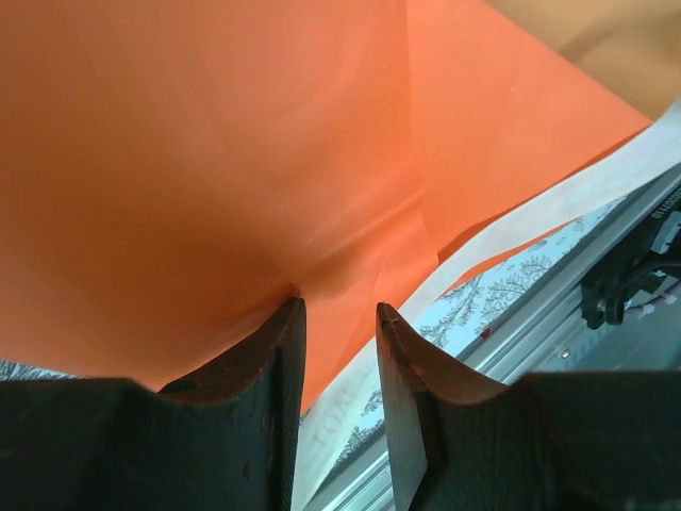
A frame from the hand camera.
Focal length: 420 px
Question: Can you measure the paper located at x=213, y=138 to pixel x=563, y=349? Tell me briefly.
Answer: I get 34.7 cm.

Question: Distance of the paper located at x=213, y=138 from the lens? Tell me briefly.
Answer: The paper located at x=213, y=138 sits about 11.8 cm away.

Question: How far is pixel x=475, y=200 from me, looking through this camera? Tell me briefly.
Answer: Close to 18.4 cm.

